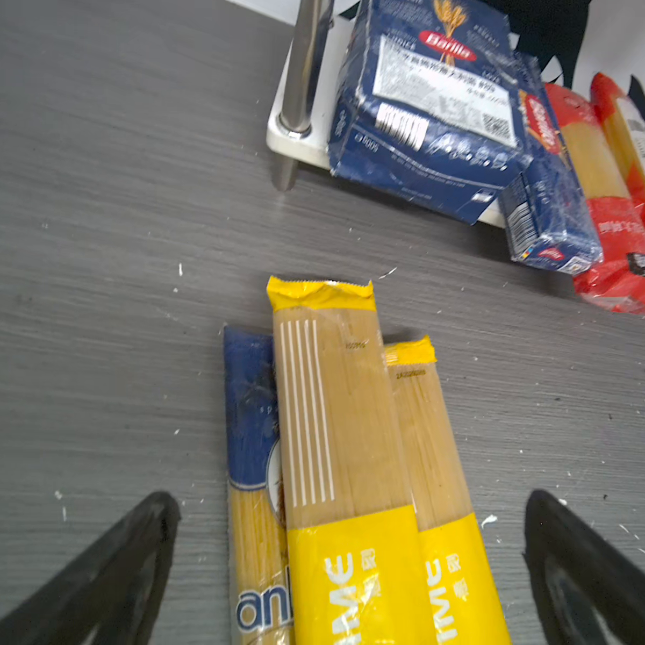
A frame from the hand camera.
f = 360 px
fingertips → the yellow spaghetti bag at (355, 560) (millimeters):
139
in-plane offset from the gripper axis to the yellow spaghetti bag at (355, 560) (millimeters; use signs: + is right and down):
[7, 124]
